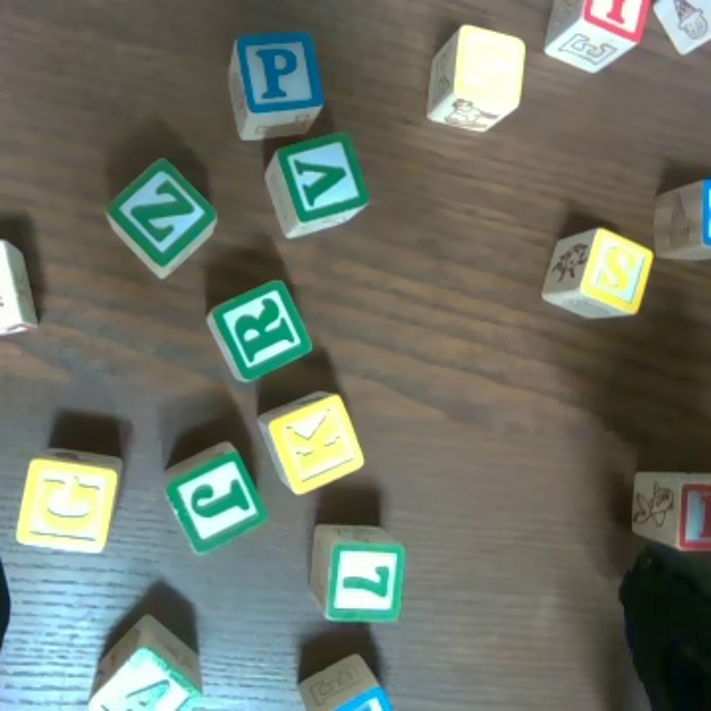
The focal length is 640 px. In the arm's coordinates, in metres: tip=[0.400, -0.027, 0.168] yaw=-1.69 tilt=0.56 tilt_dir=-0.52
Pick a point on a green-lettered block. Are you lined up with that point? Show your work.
Green-lettered block: at (216, 502)
Spot straight below the gripper: (214, 466)
Error right in the picture ≈ 0.002 m
Error up in the picture ≈ -0.013 m
Picture right, in the arm's axes = (cos(yaw), sin(yaw)) = (cos(-1.69), sin(-1.69)) = (-0.119, -0.993)
Picture up, in the arm's axes = (-sin(yaw), cos(yaw)) = (0.993, -0.119)
Move = error right · picture right + error up · picture up = 0.002 · (-0.119, -0.993) + (-0.013) · (0.993, -0.119) = (-0.013, 0.000) m
Goal = tip + move = (0.400, -0.027) + (-0.013, 0.000) = (0.387, -0.027) m
Distance to move = √((-0.013)² + 0.000²) = 0.013 m
Lined up (within 0.02 m)? 0.013 < 0.02, so yes
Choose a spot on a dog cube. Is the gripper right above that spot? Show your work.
Dog cube: at (273, 72)
Spot straight below the gripper: (214, 466)
Error right in the picture ≈ 0.019 m
Error up in the picture ≈ 0.149 m
Picture right, in the arm's axes = (cos(yaw), sin(yaw)) = (cos(-1.69), sin(-1.69)) = (-0.119, -0.993)
Picture up, in the arm's axes = (-sin(yaw), cos(yaw)) = (0.993, -0.119)
Move = error right · picture right + error up · picture up = 0.019 · (-0.119, -0.993) + 0.149 · (0.993, -0.119) = (0.146, -0.037) m
Goal = tip + move = (0.400, -0.027) + (0.146, -0.037) = (0.546, -0.064) m
Distance to move = √(0.146² + (-0.037)²) = 0.151 m
Lined up (within 0.02 m)? 0.151 ≥ 0.02, so no
